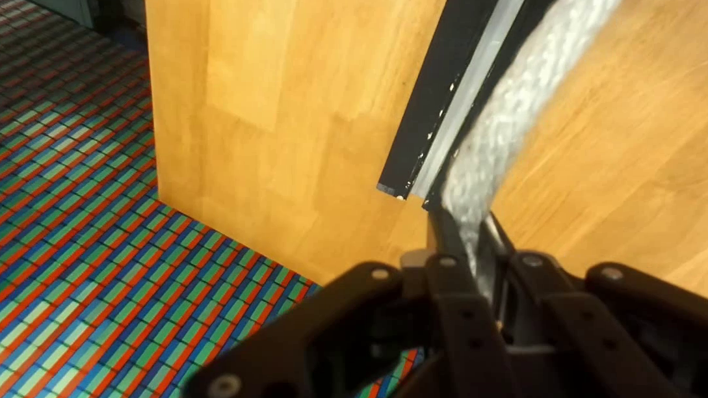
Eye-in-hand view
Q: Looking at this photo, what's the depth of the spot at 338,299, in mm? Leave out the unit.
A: 110
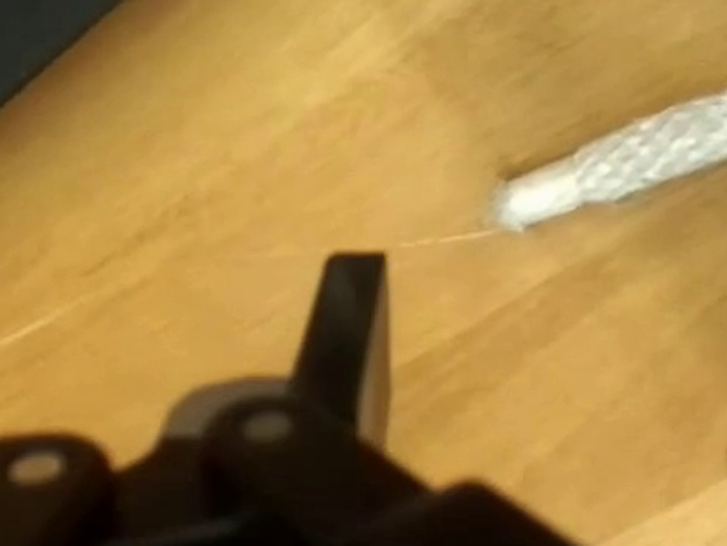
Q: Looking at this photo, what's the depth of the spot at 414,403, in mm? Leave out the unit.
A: 380
